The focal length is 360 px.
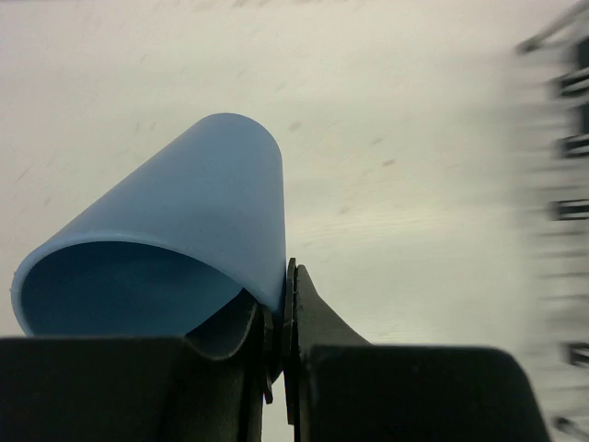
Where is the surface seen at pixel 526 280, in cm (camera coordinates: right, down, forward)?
(24.9, 6.2, 39.0)

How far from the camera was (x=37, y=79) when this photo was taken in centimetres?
37.7

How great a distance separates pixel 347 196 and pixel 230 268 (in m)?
0.29

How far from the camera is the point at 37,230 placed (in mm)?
369

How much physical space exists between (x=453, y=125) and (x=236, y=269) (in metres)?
0.37

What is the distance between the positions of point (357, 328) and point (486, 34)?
1.175 ft

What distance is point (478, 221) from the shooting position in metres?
0.39

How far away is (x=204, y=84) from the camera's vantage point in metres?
0.38

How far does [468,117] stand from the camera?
39.6 centimetres

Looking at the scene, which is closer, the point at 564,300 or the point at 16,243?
the point at 16,243

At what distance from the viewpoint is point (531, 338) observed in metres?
0.39

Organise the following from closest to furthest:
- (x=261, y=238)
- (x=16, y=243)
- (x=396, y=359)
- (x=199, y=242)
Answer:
1. (x=396, y=359)
2. (x=199, y=242)
3. (x=261, y=238)
4. (x=16, y=243)

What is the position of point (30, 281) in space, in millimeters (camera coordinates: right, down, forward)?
(-83, 18, 109)

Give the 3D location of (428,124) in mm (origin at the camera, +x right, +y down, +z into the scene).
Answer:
(141, -109, 393)

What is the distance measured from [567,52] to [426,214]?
25.0 centimetres

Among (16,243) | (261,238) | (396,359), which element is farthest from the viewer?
(16,243)

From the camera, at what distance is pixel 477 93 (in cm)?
39.8

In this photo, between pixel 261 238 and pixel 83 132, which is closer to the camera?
pixel 261 238

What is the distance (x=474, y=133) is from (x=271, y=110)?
225 mm

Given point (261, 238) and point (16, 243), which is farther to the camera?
point (16, 243)

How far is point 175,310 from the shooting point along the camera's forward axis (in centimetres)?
15.6

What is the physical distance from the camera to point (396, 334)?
38.0cm

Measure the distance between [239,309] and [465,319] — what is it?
352mm
